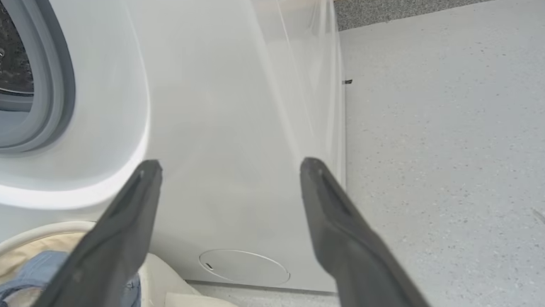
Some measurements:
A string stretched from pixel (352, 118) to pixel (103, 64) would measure 0.500 metres.
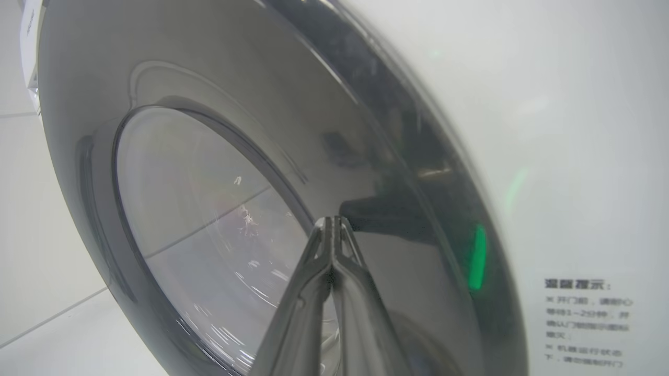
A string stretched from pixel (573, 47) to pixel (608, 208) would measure 0.052 metres.
